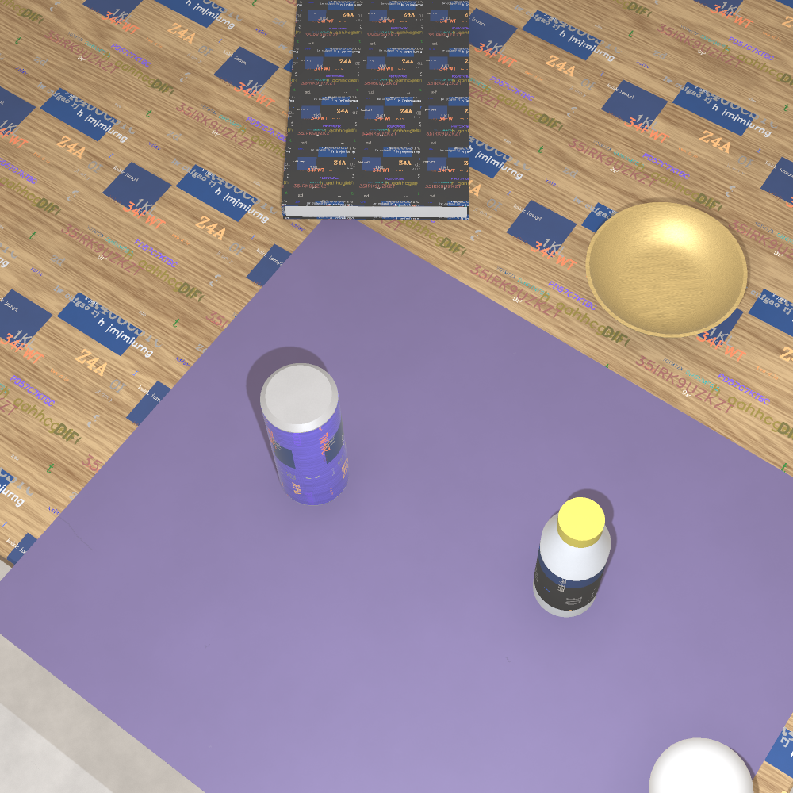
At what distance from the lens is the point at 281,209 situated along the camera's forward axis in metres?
1.12

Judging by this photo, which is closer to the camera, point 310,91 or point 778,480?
point 778,480

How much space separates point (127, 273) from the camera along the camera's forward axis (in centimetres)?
111.6

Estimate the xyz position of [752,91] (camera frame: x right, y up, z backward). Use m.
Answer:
(0.313, 0.268, -1.186)

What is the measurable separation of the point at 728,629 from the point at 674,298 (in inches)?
10.81

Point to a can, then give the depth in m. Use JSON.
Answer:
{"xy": [306, 433], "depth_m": 0.902}

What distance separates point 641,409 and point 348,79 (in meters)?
0.39

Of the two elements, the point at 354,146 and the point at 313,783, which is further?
the point at 354,146

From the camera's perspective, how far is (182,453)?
1.04 metres

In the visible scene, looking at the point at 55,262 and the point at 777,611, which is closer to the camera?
the point at 777,611

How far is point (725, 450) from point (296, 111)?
0.46 m

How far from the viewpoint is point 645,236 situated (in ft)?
3.63

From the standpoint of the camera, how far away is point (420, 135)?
1148 mm

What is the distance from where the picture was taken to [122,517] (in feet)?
3.33

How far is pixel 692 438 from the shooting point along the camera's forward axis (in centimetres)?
103.2

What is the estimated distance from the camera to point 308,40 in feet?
3.94

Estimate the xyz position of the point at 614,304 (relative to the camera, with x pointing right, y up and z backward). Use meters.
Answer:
(0.175, 0.073, -1.077)

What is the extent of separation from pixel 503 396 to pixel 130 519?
0.30 metres

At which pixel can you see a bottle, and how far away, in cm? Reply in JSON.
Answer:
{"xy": [572, 558], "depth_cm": 88.1}
